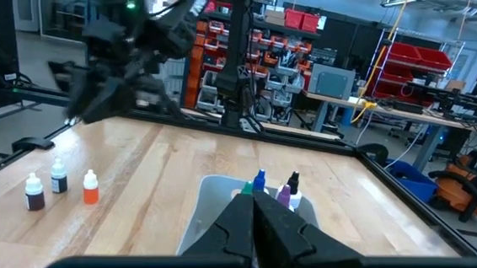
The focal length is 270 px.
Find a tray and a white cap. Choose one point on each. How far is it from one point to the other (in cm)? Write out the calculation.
Tray: pixel (218, 186), depth ≈ 33.9 cm
White cap: pixel (33, 188), depth ≈ 33.3 cm
Offset in the image plane ≈ 22.8 cm
Depth offset = 33.9 - 33.3 = 0.6 cm
Distance = sqrt(offset in the image plane^2 + depth offset^2) = sqrt(22.8^2 + 0.6^2) = 22.8 cm
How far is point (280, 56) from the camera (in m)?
2.12
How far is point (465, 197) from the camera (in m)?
2.22
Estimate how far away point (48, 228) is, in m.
0.32
